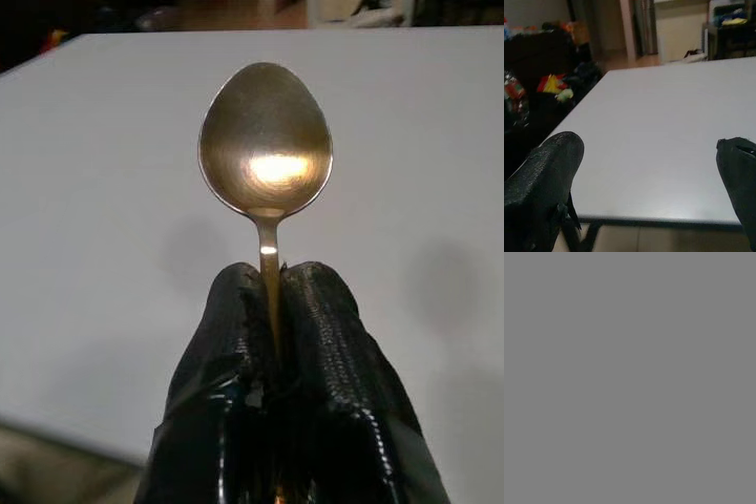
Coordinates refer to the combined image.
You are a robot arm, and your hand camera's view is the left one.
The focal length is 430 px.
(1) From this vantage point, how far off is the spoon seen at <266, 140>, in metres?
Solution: 0.12 metres
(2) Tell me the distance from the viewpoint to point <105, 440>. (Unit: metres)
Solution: 0.18 metres
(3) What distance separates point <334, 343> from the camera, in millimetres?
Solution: 68 millimetres
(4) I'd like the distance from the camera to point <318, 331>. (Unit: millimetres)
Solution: 72 millimetres
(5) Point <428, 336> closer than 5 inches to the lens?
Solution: no
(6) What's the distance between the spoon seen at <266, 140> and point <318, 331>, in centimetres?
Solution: 7 centimetres
